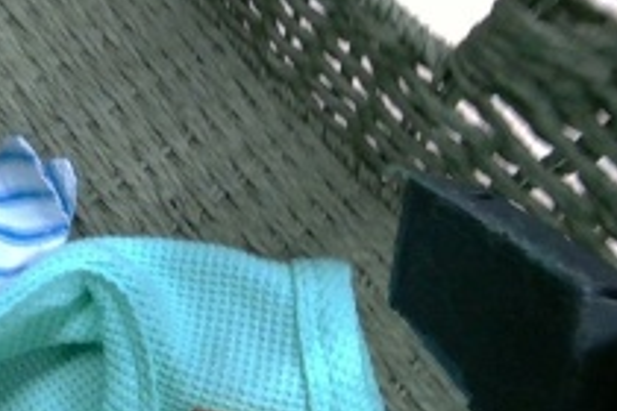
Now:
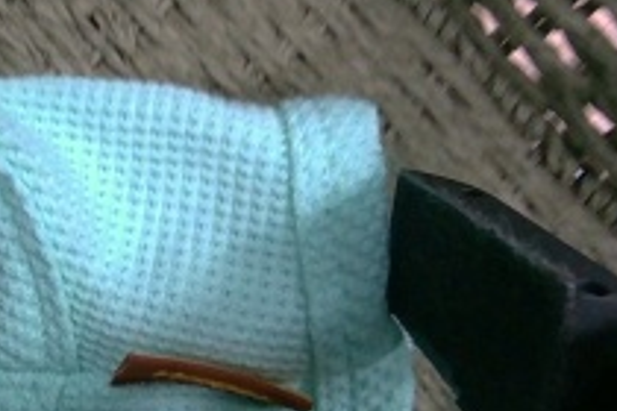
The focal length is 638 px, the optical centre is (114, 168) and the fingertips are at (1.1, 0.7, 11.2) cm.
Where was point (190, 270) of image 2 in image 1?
[233, 360]
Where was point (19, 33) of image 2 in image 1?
[125, 209]
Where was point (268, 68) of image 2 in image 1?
[287, 239]
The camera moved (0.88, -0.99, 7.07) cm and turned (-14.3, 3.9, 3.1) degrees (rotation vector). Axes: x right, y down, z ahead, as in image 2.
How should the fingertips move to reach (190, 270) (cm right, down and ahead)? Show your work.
In image 1: (233, 360)
Lens distortion: small
Corrected for the turn = (233, 360) rotated by (14.3, -3.9, -3.1) degrees = (190, 189)
Parallax in y = 189 - 270 = -81 px
Pixels from centre = 189 - 168 = 21 px
Depth = (focal length * move down - pixels from centre * move ahead) / parallax = (638 * (-0.99) - 21 * 7.07) / (-81) = (-631.62 - 148.47) / (-81) = -780.09 / (-81) = 9.6 cm
Right of the camera = (x - centre x) * depth / focal length = (190 - 114) * 9.6 / 638 = 1.1 cm
Down from the camera = (y - centre y) * depth / focal length = (270 - 168) * 9.6 / 638 = 1.5 cm
Offset = (right, down, depth) - fingertips = (1.1, 1.5, 9.6) - (1.1, 0.7, 11.2) = (0.0, 0.8, -1.6) cm
Would closing now pinch that exact spot? yes
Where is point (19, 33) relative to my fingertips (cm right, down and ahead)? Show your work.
In image 1: (125, 209)
Lens distortion: small
Corrected for the turn = (125, 209) rotated by (14.3, -3.9, -3.1) degrees = (79, 49)
Parallax in x = 79 - 19 = 60 px
Pixels from centre = 79 - 114 = -35 px
Depth = (focal length * move right - pixels from centre * move ahead) / parallax = (638 * 0.88 - (-35) * 7.07) / 60 = (561.44 - (-247.45)) / 60 = 808.89 / 60 = 13.5 cm
Right of the camera = (x - centre x) * depth / focal length = (19 - 114) * 13.5 / 638 = -2.0 cm
Down from the camera = (y - centre y) * depth / focal length = (33 - 168) * 13.5 / 638 = -2.9 cm
Offset = (right, down, depth) - fingertips = (-2.0, -2.9, 13.5) - (1.1, 0.7, 11.2) = (-3.1, -3.6, 2.3) cm
Would closing now pinch that exact spot? no
